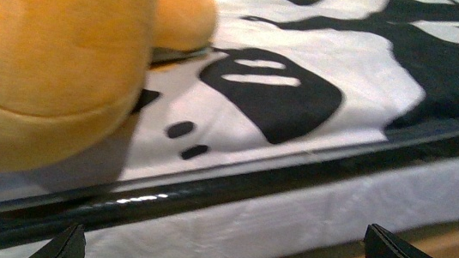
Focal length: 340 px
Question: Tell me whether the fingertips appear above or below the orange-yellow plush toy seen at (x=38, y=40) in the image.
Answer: Below

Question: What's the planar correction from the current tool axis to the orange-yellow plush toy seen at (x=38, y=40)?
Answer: Left: 5.0 centimeters / up: 5.2 centimeters

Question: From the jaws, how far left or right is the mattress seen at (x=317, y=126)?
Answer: Right: 6.1 centimeters

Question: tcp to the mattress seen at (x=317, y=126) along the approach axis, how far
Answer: Approximately 10.0 centimeters

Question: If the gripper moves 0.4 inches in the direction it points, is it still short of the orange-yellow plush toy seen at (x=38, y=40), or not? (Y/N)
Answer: Y

